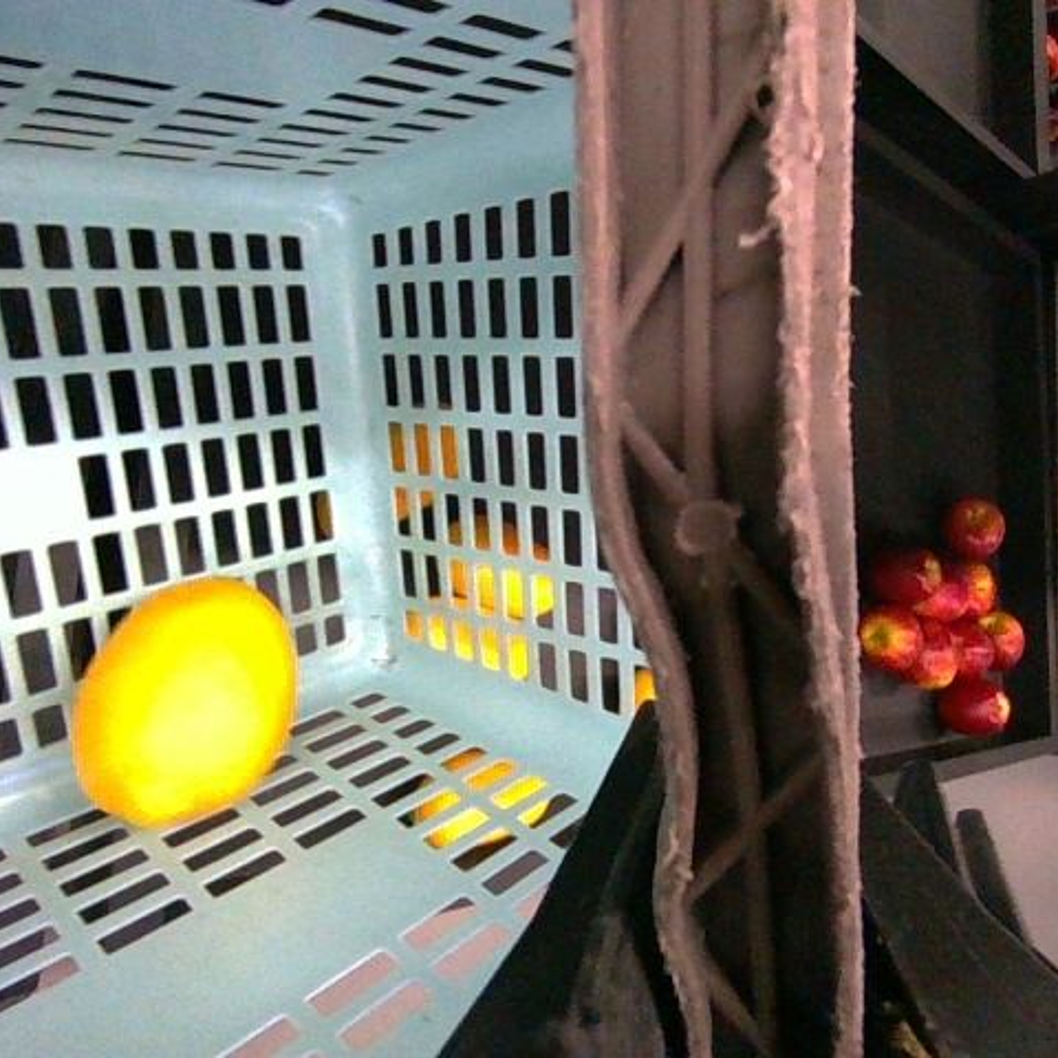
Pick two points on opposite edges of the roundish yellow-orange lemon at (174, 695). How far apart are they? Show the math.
Physical size ~ 6.5 cm
Opposite edges: (106, 640), (267, 770)
Size in the image = sqrt((267 - 106)**2 + (770 - 640)**2) = 207 px
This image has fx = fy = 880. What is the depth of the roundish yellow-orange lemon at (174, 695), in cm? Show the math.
Depth = focal length * physical size / size in the image = 880 * 6.5 / 207 = 27.6 cm
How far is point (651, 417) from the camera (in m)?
0.07
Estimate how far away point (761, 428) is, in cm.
7.0
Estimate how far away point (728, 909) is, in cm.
6.8
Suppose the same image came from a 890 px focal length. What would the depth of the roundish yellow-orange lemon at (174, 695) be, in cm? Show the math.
Depth = focal length * physical size / size in the image = 890 * 6.5 / 207 = 27.9 cm
